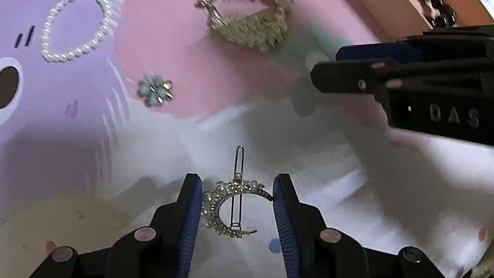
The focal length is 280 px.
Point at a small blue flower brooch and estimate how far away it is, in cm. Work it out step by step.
Pixel: (156, 90)
Edge pixels: (155, 75), (155, 107)
Size in pixels = 107 - 75 = 32 px
True size ≈ 2.3 cm
Depth = focal length * true size / size in pixels = 280 * 2.3 / 32 = 20.1 cm
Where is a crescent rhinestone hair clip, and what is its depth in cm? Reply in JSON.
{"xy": [230, 209], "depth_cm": 17.3}
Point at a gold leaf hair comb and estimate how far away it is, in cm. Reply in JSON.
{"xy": [253, 14], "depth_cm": 21.5}
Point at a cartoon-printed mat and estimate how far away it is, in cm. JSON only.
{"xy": [54, 159], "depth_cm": 17.5}
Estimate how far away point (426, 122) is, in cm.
7.9
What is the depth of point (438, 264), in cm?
16.7
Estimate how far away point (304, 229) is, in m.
0.08
